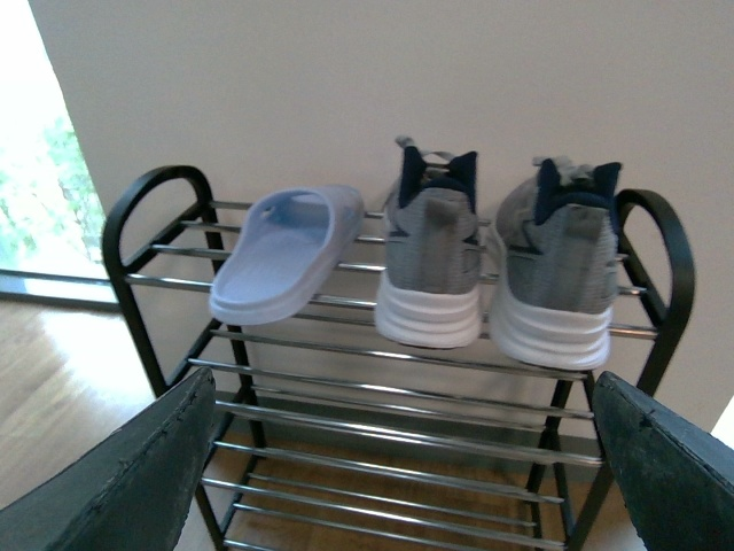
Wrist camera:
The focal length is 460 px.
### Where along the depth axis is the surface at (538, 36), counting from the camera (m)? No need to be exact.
0.46 m.

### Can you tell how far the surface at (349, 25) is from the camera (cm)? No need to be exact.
48 cm.

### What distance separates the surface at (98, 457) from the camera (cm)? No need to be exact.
7 cm.

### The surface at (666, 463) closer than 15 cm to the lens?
Yep.

